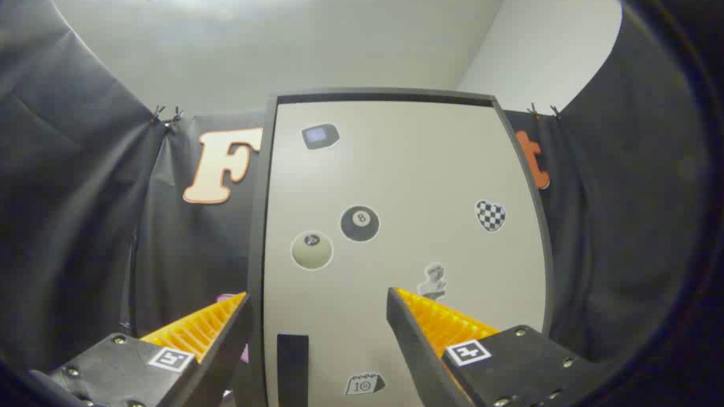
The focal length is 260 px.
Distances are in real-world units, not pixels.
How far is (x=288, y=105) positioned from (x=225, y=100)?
1.301m

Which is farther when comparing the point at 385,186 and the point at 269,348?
the point at 385,186

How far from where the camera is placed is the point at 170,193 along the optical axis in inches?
28.37

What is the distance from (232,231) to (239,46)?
3.542 feet

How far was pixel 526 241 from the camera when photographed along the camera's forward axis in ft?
0.948

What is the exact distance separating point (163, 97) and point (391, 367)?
1793mm

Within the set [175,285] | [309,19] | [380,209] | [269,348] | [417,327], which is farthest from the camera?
[309,19]

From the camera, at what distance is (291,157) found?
0.311 meters

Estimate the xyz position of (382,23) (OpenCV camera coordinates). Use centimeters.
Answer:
(14.8, -102.9, 101.0)

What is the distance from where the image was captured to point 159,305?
523 millimetres

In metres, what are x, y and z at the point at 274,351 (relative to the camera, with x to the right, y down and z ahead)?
(-0.079, 0.171, 0.209)

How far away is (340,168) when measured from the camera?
12.19 inches

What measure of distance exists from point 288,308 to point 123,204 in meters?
0.775

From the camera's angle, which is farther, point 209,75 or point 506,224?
point 209,75

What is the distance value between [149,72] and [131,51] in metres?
0.214

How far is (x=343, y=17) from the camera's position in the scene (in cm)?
94.2

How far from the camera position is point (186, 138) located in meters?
0.889

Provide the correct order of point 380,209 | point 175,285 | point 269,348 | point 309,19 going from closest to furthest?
point 269,348 < point 380,209 < point 175,285 < point 309,19

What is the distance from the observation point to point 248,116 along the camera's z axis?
1.021 meters

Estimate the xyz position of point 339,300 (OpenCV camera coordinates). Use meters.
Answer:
(-0.019, 0.110, 0.241)

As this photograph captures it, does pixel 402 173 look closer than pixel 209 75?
Yes

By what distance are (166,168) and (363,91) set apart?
85.4 cm

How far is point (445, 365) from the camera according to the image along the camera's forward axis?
0.243 feet
